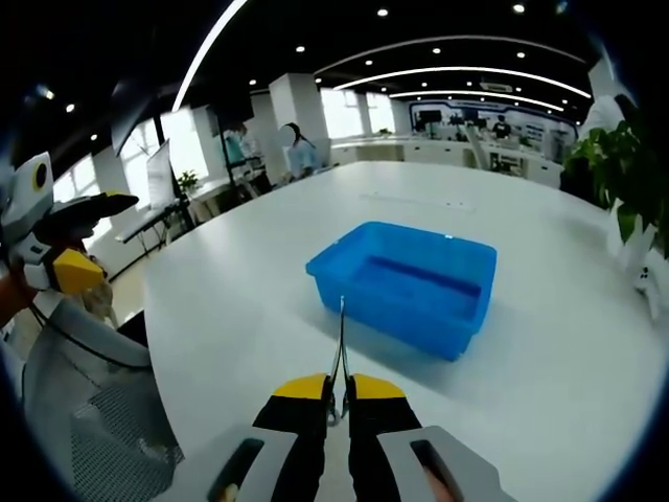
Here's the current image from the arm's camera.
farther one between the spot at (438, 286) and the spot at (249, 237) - the spot at (249, 237)
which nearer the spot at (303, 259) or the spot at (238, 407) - the spot at (238, 407)
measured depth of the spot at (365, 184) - 26.1in
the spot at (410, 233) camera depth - 9.8in
